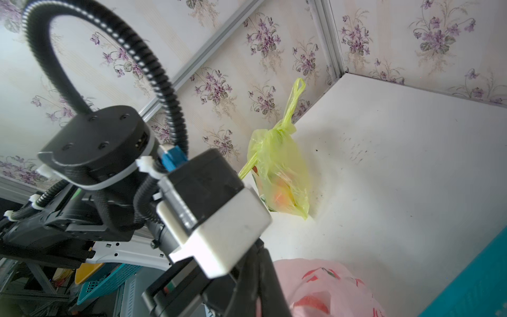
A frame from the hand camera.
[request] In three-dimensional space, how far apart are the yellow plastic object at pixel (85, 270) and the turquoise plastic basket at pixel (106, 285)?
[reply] Around 4.0 inches, point to point.
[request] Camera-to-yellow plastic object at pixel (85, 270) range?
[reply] Maybe 28.1 inches.
